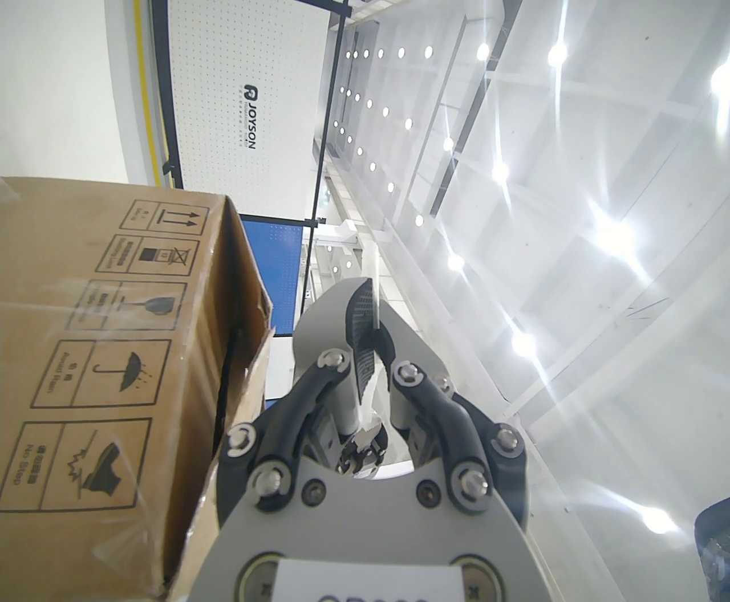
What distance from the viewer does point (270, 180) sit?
2.15m

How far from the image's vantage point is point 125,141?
1412mm

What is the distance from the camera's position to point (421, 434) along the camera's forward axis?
0.08 metres

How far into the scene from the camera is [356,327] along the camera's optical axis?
11.0cm

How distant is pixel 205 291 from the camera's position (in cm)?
15.8

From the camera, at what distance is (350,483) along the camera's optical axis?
0.197ft

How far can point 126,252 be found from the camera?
0.15 metres

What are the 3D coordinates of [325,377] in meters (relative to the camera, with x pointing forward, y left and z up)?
(0.085, 0.014, -0.024)

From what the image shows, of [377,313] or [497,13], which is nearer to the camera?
[377,313]

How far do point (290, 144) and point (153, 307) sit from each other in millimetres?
2273

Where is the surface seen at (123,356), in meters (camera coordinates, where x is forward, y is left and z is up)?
(0.119, 0.115, -0.025)

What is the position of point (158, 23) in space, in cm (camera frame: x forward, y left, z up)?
(140.4, 125.2, 162.4)

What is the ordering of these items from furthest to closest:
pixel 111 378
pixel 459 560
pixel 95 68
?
pixel 95 68 → pixel 111 378 → pixel 459 560

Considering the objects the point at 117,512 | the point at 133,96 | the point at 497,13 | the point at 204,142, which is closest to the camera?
the point at 117,512

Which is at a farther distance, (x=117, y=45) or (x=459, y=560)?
(x=117, y=45)

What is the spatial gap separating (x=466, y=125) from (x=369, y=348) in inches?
193.38

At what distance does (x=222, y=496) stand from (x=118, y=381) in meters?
0.09

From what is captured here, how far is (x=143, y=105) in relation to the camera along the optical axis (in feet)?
5.02

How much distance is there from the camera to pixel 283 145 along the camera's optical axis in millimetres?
2005

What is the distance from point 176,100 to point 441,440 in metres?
2.47

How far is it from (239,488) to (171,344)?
9.7cm

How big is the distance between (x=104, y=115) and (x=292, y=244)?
2328 mm

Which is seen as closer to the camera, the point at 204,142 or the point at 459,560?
the point at 459,560
